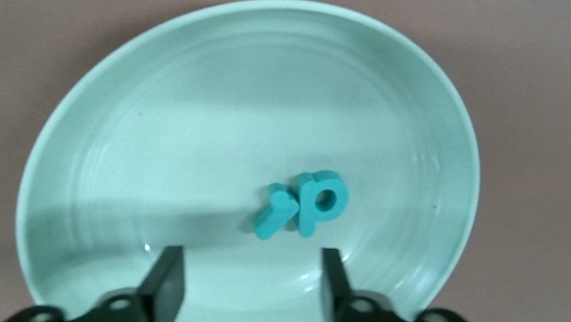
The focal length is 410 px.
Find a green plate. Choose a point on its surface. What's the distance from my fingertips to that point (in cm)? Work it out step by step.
Where the fingertips would meet: pixel (254, 269), depth ~ 16.4 cm
Green plate: pixel (153, 98), depth ~ 16.5 cm
Forward = object depth - fingertip depth = 16.5 - 16.4 = 0.1 cm
Right of the fingertips ~ -4.1 cm
Down from the fingertips ~ -6.9 cm
Total distance = sqrt(forward**2 + right**2 + down**2) = sqrt(0.1**2 + (-4.1)**2 + (-6.9)**2) = 8.0 cm
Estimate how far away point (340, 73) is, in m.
0.178
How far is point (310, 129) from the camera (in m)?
0.186
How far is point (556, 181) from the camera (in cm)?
23.5
